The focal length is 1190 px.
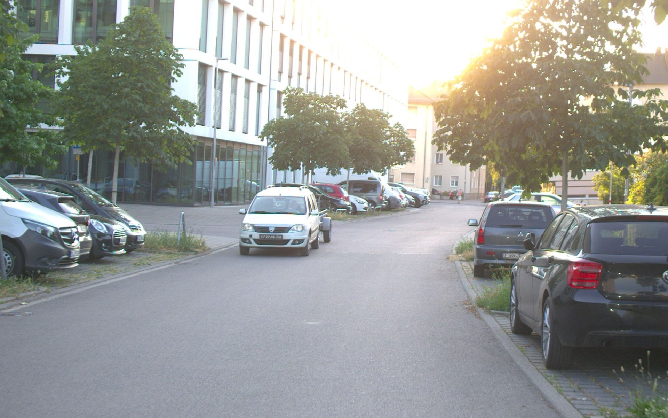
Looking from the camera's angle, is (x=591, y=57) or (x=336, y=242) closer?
(x=591, y=57)

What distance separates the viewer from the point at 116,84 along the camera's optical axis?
2847 centimetres

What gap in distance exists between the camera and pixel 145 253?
2793 centimetres

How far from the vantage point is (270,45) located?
68.1 meters

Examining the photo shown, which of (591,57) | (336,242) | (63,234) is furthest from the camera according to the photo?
(336,242)

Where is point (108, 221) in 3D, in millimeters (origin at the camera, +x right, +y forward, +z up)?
(-4441, 23678, -319)

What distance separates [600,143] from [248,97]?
48150 millimetres

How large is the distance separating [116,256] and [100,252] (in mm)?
1859

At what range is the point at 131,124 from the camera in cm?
2752

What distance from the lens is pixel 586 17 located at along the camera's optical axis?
651 inches

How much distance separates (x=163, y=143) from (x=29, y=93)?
10.1m

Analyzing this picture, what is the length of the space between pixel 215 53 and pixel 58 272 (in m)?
39.1

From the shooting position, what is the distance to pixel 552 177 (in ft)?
56.9

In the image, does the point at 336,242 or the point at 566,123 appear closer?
the point at 566,123

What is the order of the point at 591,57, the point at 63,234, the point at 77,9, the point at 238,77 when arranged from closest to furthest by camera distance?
the point at 591,57, the point at 63,234, the point at 77,9, the point at 238,77

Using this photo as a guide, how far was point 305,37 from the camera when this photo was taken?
244 feet

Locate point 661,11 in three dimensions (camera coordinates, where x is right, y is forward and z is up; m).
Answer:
(1.93, 6.97, 1.12)

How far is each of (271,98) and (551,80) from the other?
171ft

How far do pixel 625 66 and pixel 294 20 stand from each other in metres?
58.0

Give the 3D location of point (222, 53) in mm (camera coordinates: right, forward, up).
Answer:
(-5247, 57473, 7238)

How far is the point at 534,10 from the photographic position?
52.7ft

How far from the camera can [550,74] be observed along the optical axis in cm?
1562

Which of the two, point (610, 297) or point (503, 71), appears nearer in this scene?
point (610, 297)
